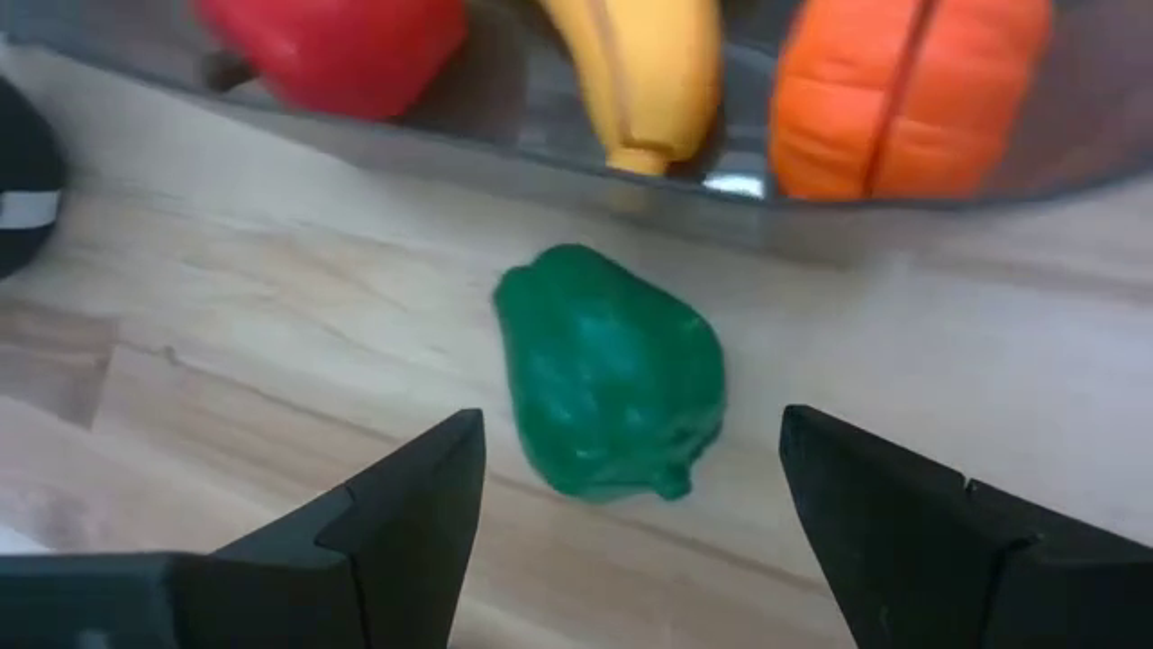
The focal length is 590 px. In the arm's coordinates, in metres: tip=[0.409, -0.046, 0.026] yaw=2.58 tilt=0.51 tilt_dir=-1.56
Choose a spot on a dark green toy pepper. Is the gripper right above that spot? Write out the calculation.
Dark green toy pepper: pixel (615, 359)
Going straight down, the gripper lands at: (635, 428)
Gap right in the image ≈ -0.004 m
Gap up in the image ≈ 0.013 m
Image right, in the arm's axes = (cos(yaw), sin(yaw)) = (cos(2.58), sin(2.58)) = (-0.846, 0.533)
Image up, in the arm's axes = (-sin(yaw), cos(yaw)) = (-0.533, -0.846)
Move = gap right · image right + gap up · image up = -0.004 · (-0.846, 0.533) + 0.013 · (-0.533, -0.846) = (-0.004, -0.013) m
Target = tip + move = (0.409, -0.046) + (-0.004, -0.013) = (0.405, -0.059) m
Length of the move = √((-0.004)² + (-0.013)²) = 0.014 m
Lined up (within 0.02 m)? 0.014 < 0.02, so yes
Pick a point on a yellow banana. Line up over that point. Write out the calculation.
Yellow banana: pixel (642, 42)
Going straight down, the gripper lands at: (635, 428)
Gap right in the image ≈ 0.001 m
Gap up in the image ≈ 0.076 m
Image right, in the arm's axes = (cos(yaw), sin(yaw)) = (cos(2.58), sin(2.58)) = (-0.846, 0.533)
Image up, in the arm's axes = (-sin(yaw), cos(yaw)) = (-0.533, -0.846)
Move = gap right · image right + gap up · image up = 0.001 · (-0.846, 0.533) + 0.076 · (-0.533, -0.846) = (-0.041, -0.064) m
Target = tip + move = (0.409, -0.046) + (-0.041, -0.064) = (0.368, -0.110) m
Length of the move = √((-0.041)² + (-0.064)²) = 0.076 m
Already lined up (within 0.02 m)? 0.076 ≥ 0.02, so no
